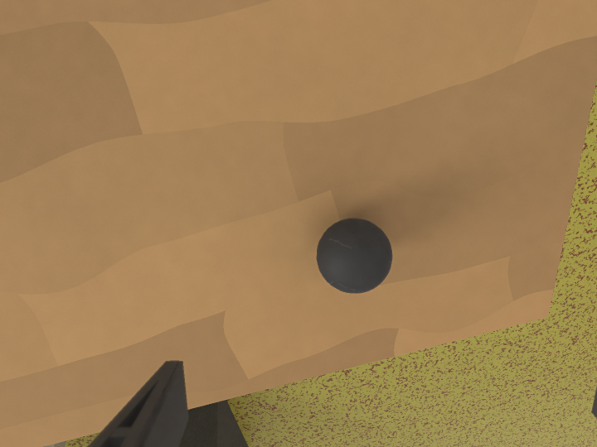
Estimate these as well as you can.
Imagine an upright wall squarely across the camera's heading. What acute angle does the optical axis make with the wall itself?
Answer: about 33°
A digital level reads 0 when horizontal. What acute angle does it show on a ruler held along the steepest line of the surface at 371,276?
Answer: about 11°
